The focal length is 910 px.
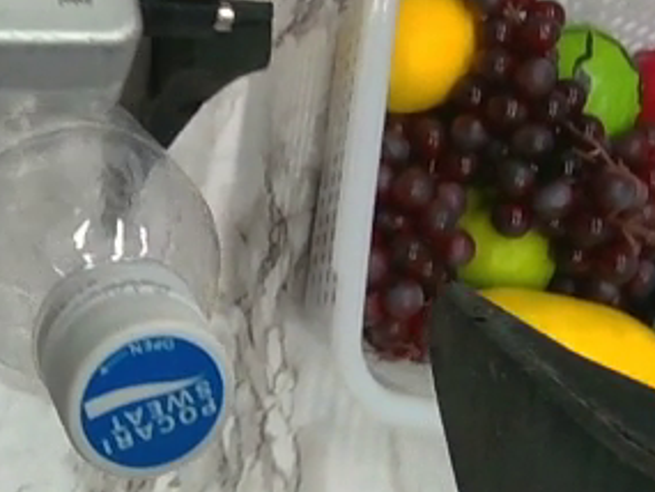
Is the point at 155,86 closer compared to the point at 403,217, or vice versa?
the point at 155,86

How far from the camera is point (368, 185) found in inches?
15.94

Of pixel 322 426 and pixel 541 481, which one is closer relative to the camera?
pixel 541 481

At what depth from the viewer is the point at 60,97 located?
0.526 ft

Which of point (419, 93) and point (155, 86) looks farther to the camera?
point (419, 93)

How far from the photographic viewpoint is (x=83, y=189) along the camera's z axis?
0.18 meters

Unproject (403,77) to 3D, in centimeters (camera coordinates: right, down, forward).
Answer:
(3.8, -8.8, 47.2)

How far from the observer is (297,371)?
50.0 cm

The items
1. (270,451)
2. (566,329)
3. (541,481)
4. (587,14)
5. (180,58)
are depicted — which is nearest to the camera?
(541,481)

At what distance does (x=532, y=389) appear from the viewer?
10.6 cm

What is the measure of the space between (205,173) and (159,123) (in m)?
0.22

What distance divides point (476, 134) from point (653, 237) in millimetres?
136

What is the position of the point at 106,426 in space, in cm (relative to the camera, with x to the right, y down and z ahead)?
(-3.6, 3.0, 14.7)

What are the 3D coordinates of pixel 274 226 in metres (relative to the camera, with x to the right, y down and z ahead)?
(-0.030, -0.011, 0.497)

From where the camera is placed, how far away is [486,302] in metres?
0.14

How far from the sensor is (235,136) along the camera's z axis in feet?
1.60

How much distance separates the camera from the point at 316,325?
483 mm

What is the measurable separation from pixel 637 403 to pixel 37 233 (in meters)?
0.12

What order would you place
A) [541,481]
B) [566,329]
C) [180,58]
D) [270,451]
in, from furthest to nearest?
[270,451]
[566,329]
[180,58]
[541,481]

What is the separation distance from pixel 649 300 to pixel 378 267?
0.17 m

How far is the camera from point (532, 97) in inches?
18.31

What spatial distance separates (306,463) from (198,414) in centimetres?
35.9

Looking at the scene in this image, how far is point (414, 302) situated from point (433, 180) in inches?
2.50
